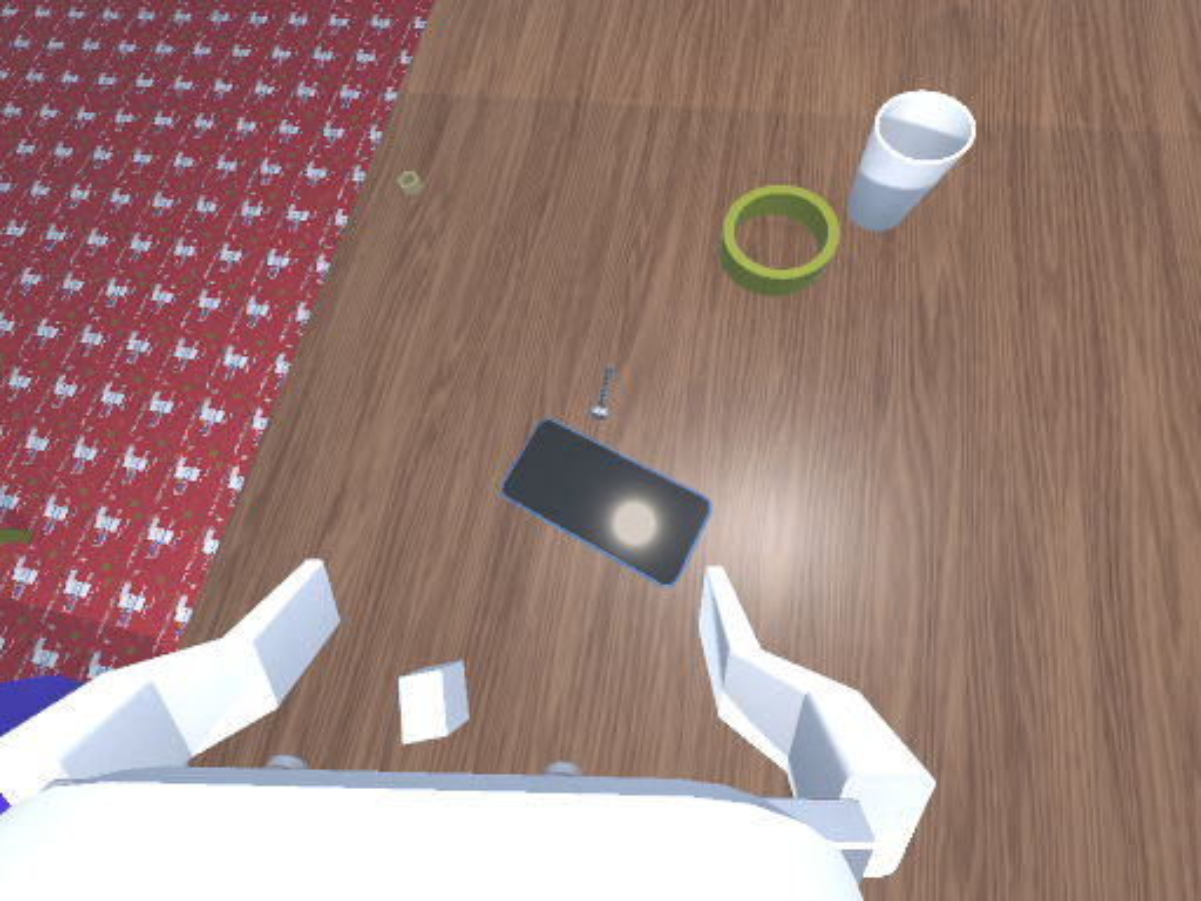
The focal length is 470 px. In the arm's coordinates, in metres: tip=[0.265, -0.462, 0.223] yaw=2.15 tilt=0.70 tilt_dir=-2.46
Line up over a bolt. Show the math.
Bolt: pixel (601, 409)
Where the gripper would land if it went straight down: (604, 586)
Error right in the picture ≈ -0.002 m
Error up in the picture ≈ 0.135 m
Picture right, in the arm's axes = (cos(yaw), sin(yaw)) = (cos(2.15), sin(2.15)) = (-0.547, 0.837)
Picture up, in the arm's axes = (-sin(yaw), cos(yaw)) = (-0.837, -0.547)
Move = error right × picture right + error up × picture up = -0.002 × (-0.547, 0.837) + 0.135 × (-0.837, -0.547) = (-0.112, -0.076) m
Goal = tip + move = (0.265, -0.462) + (-0.112, -0.076) = (0.153, -0.538) m
Distance to move = √((-0.112)² + (-0.076)²) = 0.135 m
Lined up already (within 0.02 m)? 0.135 ≥ 0.02, so no
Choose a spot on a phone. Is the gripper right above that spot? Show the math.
Phone: pixel (608, 500)
Where the gripper would land if it went straight down: (604, 586)
Error right in the picture ≈ 0.003 m
Error up in the picture ≈ 0.064 m
Picture right, in the arm's axes = (cos(yaw), sin(yaw)) = (cos(2.15), sin(2.15)) = (-0.547, 0.837)
Picture up, in the arm's axes = (-sin(yaw), cos(yaw)) = (-0.837, -0.547)
Move = error right × picture right + error up × picture up = 0.003 × (-0.547, 0.837) + 0.064 × (-0.837, -0.547) = (-0.055, -0.032) m
Goal = tip + move = (0.265, -0.462) + (-0.055, -0.032) = (0.210, -0.494) m
Distance to move = √((-0.055)² + (-0.032)²) = 0.064 m
Lined up (within 0.02 m)? 0.064 ≥ 0.02, so no
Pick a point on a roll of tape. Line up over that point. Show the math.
Roll of tape: pixel (789, 207)
Where the gripper would land if it went straight down: (604, 586)
Error right in the picture ≈ 0.159 m
Error up in the picture ≈ 0.321 m
Picture right, in the arm's axes = (cos(yaw), sin(yaw)) = (cos(2.15), sin(2.15)) = (-0.547, 0.837)
Picture up, in the arm's axes = (-sin(yaw), cos(yaw)) = (-0.837, -0.547)
Move = error right × picture right + error up × picture up = 0.159 × (-0.547, 0.837) + 0.321 × (-0.837, -0.547) = (-0.356, -0.043) m
Goal = tip + move = (0.265, -0.462) + (-0.356, -0.043) = (-0.091, -0.505) m
Distance to move = √((-0.356)² + (-0.043)²) = 0.359 m
Lined up already (within 0.02 m)? 0.359 ≥ 0.02, so no
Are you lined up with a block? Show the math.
Block: pixel (432, 702)
Where the gripper would land if it went straight down: (604, 586)
Error right in the picture ≈ -0.105 m
Error up in the picture ≈ -0.073 m
Picture right, in the arm's axes = (cos(yaw), sin(yaw)) = (cos(2.15), sin(2.15)) = (-0.547, 0.837)
Picture up, in the arm's axes = (-sin(yaw), cos(yaw)) = (-0.837, -0.547)
Move = error right × picture right + error up × picture up = -0.105 × (-0.547, 0.837) + (-0.073) × (-0.837, -0.547) = (0.119, -0.048) m
Goal = tip + move = (0.265, -0.462) + (0.119, -0.048) = (0.384, -0.510) m
Distance to move = √(0.119² + (-0.048)²) = 0.128 m
Lined up (within 0.02 m)? 0.128 ≥ 0.02, so no
